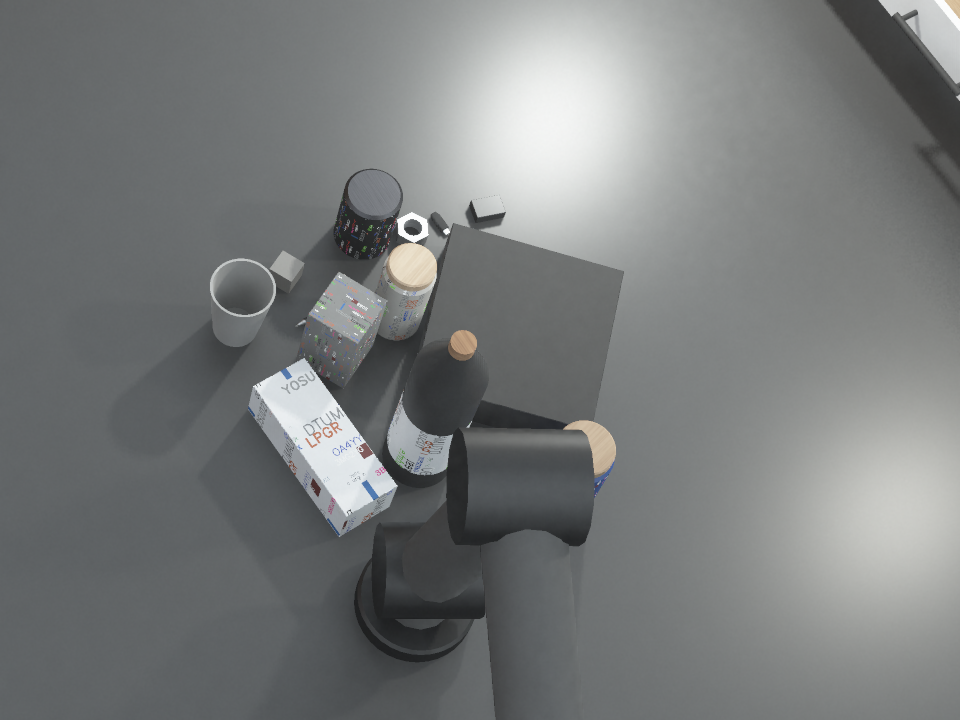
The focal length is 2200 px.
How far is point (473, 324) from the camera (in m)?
2.734
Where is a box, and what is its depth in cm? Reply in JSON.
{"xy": [527, 326], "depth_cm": 274.8}
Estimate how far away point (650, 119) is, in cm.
299.9
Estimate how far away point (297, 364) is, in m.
2.659
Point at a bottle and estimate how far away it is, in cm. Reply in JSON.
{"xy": [434, 409], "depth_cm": 249.8}
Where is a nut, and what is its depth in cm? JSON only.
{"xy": [413, 223], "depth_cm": 284.4}
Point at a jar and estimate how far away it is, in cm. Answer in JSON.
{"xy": [405, 289], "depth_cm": 265.5}
